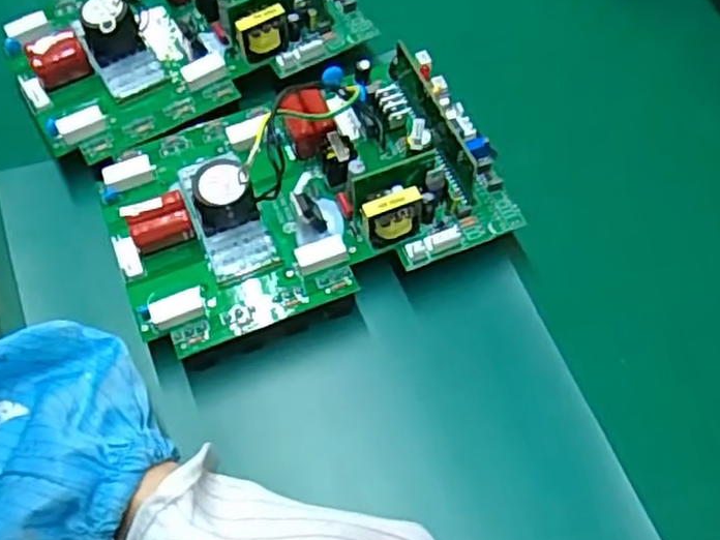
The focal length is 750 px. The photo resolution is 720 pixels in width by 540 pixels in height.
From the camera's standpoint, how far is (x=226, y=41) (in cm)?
40.2

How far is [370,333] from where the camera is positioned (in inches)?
13.92

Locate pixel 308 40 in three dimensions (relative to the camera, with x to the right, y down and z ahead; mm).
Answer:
(-27, -123, 402)

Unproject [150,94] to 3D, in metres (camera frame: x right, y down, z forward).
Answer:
(-0.108, -0.090, 0.386)

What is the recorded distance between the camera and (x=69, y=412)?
0.277 m

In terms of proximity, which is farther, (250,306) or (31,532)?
(250,306)

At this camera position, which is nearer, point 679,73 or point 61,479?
point 61,479

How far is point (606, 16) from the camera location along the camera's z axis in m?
0.519

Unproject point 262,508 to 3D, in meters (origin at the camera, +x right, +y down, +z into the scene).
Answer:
(-0.033, 0.082, 0.257)

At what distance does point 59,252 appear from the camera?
0.381 m

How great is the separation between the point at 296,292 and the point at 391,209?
0.183 ft

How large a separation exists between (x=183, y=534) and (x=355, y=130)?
0.677 feet

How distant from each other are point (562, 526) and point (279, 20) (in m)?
0.278

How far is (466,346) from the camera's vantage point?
1.141 ft

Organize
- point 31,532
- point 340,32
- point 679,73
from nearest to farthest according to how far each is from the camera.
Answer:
point 31,532, point 340,32, point 679,73

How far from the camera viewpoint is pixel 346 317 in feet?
1.168

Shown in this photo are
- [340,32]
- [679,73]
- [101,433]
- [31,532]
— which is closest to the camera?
[31,532]

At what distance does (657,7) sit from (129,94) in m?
0.337

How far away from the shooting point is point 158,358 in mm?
347

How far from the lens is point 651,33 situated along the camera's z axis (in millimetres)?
500

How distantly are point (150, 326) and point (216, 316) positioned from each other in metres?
0.028

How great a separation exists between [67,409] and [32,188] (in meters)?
0.165

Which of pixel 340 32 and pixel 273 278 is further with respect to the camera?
pixel 340 32
